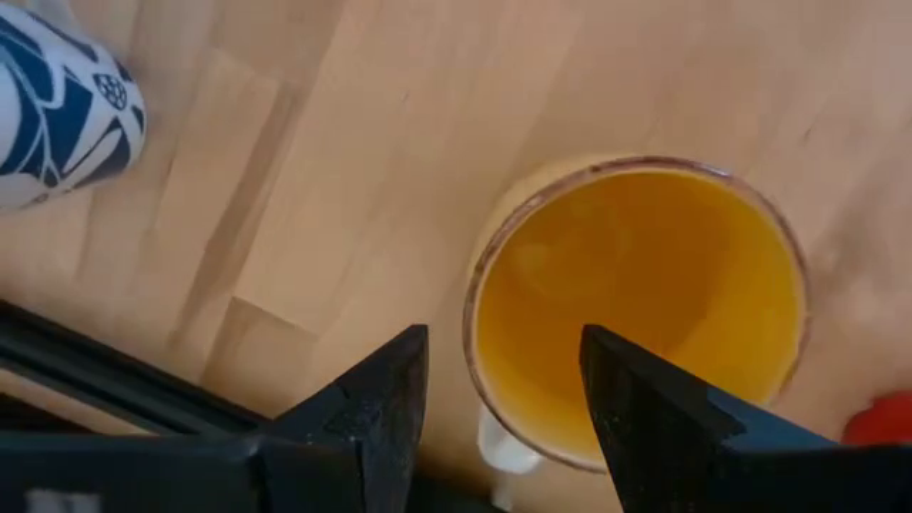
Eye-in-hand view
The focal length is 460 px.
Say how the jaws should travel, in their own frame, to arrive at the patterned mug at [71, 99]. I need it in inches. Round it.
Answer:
left: 6 in, then up: 2 in, then forward: 3 in
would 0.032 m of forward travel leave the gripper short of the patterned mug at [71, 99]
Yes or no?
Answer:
yes
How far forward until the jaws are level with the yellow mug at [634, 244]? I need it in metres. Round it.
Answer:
around 0.11 m
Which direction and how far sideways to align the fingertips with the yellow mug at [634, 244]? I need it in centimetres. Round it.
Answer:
right: 7 cm
